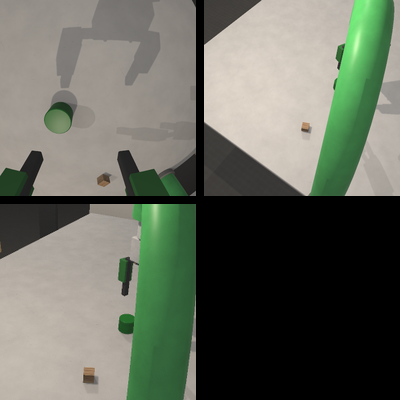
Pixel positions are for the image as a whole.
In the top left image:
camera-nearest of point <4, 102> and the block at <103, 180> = Point <4, 102>.
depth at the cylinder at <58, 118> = 18.4 cm.
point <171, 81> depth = 23.6 cm.
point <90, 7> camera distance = 17.7 cm.
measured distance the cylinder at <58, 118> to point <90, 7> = 21.0 cm.
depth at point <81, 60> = 20.3 cm.
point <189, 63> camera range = 23.2 cm.
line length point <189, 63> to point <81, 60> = 26.4 cm.
